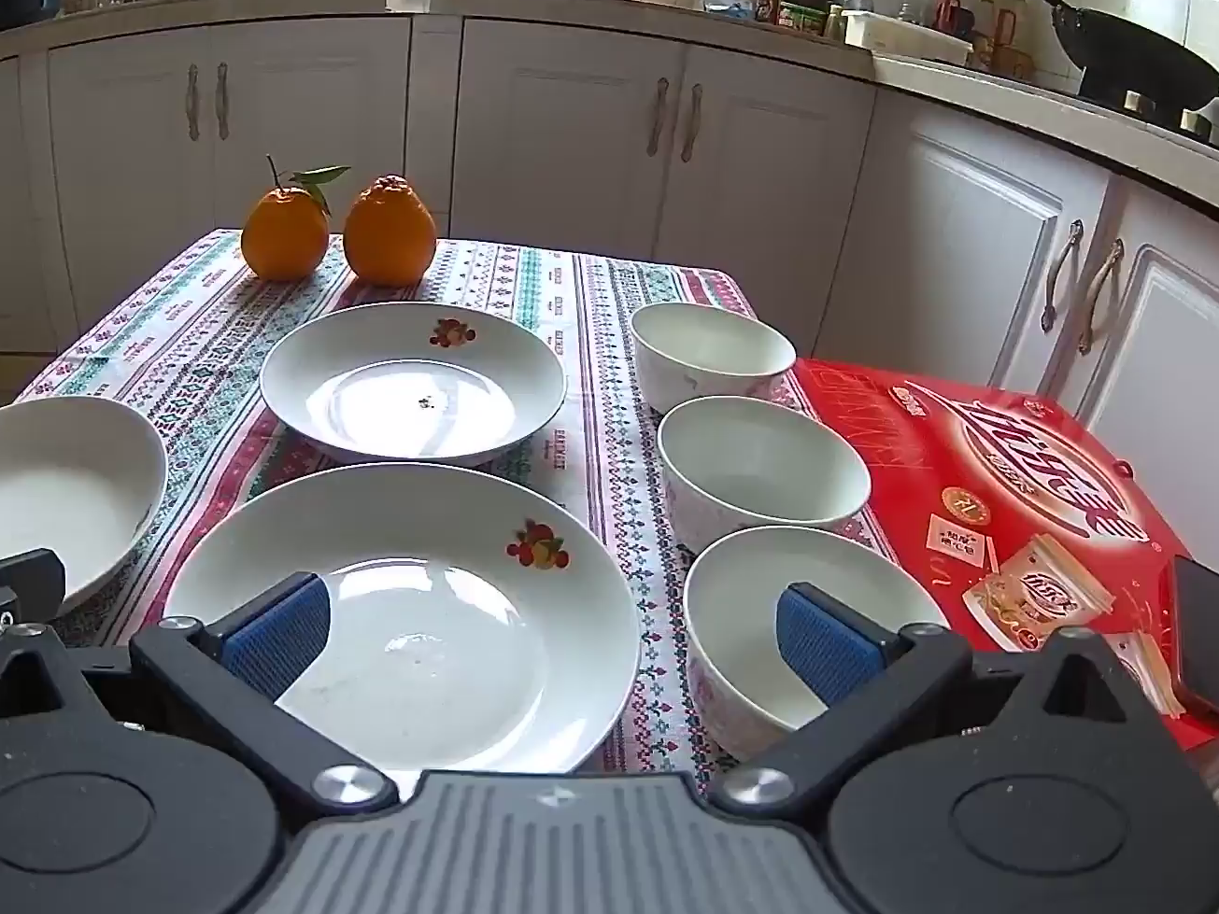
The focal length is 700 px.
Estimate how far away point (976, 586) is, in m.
0.352
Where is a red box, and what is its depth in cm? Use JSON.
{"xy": [1023, 526], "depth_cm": 40.3}
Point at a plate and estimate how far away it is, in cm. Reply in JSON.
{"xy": [400, 378], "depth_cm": 44.3}
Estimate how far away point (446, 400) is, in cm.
42.9
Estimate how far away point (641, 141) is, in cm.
114.0
